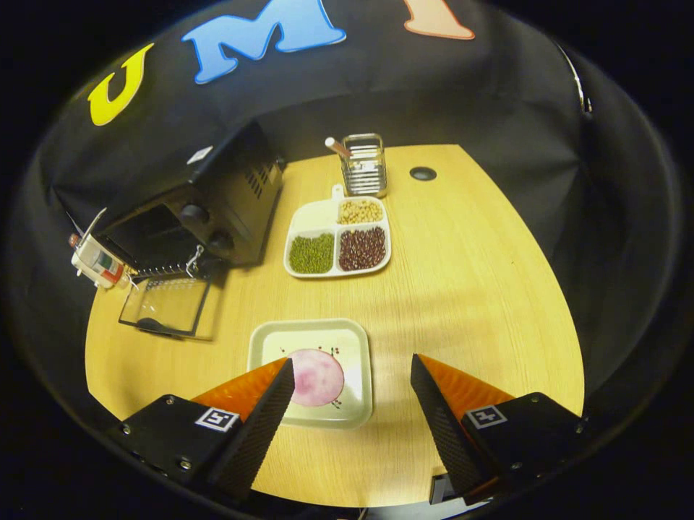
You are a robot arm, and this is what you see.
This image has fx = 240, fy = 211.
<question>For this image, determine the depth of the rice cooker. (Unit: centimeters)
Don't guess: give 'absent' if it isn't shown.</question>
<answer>absent</answer>
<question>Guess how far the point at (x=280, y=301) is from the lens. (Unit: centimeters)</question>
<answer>30.1</answer>
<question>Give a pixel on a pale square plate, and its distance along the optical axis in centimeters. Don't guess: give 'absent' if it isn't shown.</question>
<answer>(x=348, y=339), 24.8 centimetres</answer>
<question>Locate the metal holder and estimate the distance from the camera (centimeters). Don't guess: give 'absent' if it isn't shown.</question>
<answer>(x=363, y=165), 34.0 centimetres</answer>
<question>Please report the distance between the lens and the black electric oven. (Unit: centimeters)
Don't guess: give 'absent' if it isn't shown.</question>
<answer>22.1</answer>
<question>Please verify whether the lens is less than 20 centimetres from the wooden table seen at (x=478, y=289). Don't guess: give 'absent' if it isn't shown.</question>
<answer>no</answer>
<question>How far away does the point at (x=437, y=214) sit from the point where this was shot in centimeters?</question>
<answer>34.2</answer>
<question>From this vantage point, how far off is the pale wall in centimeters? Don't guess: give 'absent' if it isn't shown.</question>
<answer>absent</answer>
